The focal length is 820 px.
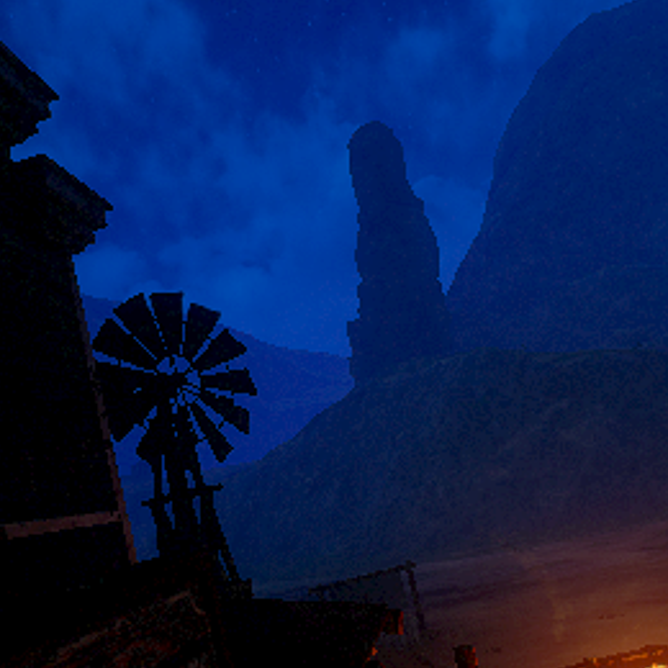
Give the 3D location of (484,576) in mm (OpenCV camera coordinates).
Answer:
(6356, 10435, 34054)

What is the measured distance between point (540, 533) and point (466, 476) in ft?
25.2

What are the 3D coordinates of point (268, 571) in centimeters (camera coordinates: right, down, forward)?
(-502, 1841, 6076)

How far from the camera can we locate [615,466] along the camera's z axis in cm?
4620

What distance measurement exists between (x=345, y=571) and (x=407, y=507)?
20.9 ft

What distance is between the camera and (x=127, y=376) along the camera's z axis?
1191 centimetres

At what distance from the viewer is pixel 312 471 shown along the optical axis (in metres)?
71.5

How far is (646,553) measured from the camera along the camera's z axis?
1222 inches

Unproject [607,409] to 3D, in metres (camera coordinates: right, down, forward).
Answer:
(16.08, 4.80, 49.20)

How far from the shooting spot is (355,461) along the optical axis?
67065mm

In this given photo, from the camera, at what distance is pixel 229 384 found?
13.1 m

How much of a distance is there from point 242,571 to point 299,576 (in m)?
11.9

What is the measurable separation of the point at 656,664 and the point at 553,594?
21.6m

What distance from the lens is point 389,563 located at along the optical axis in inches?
1895

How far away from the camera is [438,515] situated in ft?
167

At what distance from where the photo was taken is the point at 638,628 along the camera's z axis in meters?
19.6
